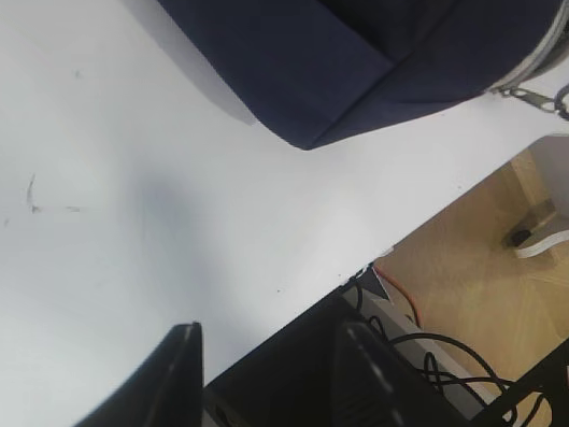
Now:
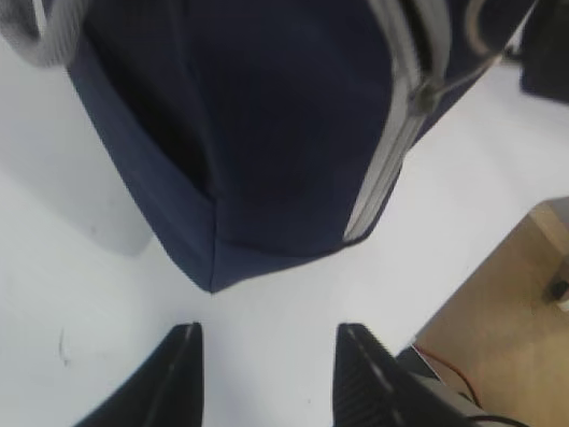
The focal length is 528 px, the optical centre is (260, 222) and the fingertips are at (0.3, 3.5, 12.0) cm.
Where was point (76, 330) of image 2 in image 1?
[49, 178]
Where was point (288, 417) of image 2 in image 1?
[255, 303]
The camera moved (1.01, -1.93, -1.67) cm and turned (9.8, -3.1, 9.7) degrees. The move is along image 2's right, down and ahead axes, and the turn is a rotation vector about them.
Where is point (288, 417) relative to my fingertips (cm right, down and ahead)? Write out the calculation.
Match in image 1: (255, 303)
Lens distortion: small
Without the rotation = (255, 303) rotated by (-9.8, 3.1, -9.7) degrees = (306, 396)
Shift in y = 396 - 417 = -21 px
Pixels from centre = 396 - 222 = 174 px
Depth = (focal length * move down - pixels from centre * move ahead) / shift = (528 * (-1.93) - 174 * (-1.67)) / (-21) = (-1019.04 - (-290.58)) / (-21) = -728.46 / (-21) = 34.7 cm
Right of the camera = (x - centre x) * depth / focal length = (288 - 260) * 34.7 / 528 = 1.8 cm
Down from the camera = (y - centre y) * depth / focal length = (417 - 222) * 34.7 / 528 = 12.8 cm
Offset = (right, down, depth) - fingertips = (1.8, 12.8, 34.7) - (0.3, 3.5, 12.0) = (1.5, 9.3, 22.7) cm
Between the fingers? no
